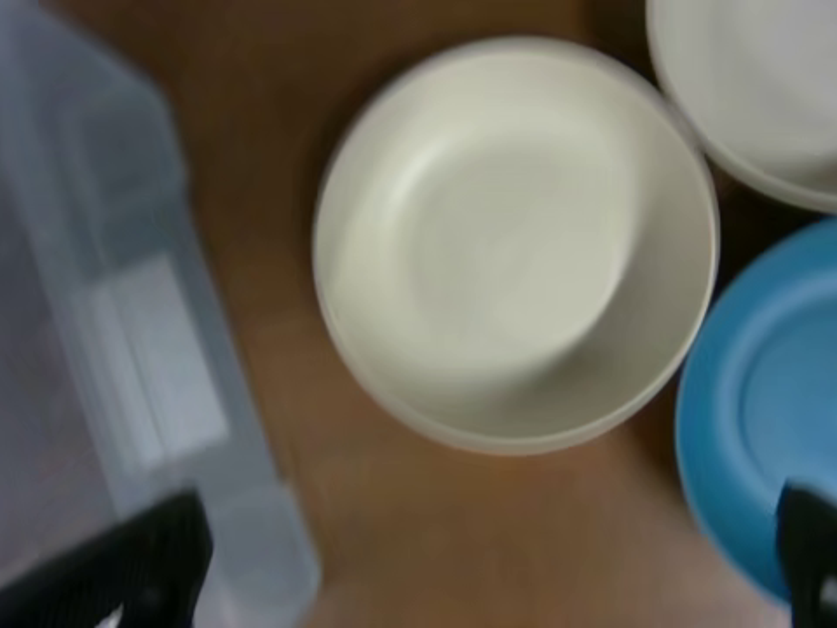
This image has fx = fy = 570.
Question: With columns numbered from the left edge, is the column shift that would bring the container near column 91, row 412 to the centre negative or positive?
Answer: positive

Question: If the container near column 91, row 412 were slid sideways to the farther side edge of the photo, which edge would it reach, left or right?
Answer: right

